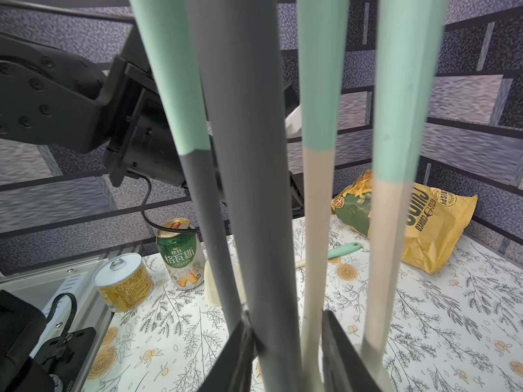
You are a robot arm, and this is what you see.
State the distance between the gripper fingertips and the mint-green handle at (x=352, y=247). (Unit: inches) 15.6 in
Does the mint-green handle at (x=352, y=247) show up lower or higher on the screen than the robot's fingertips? higher
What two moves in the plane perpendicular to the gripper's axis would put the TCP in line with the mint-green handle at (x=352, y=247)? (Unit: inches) right: 5.5 in, then down: 8.1 in
